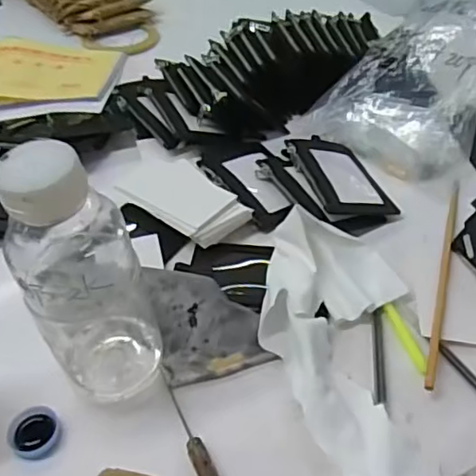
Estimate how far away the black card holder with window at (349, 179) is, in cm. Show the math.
Edge pixels: (285, 141), (399, 213)
Real span ≈ 12.4 cm
Span in the image = √((399 − 285)² + (213 − 141)²) = 135 px
Focal length ≈ 580 px
Distance from the camera = focal length × real span / span in the image = 580 × 12.4 / 135 = 53.3 cm
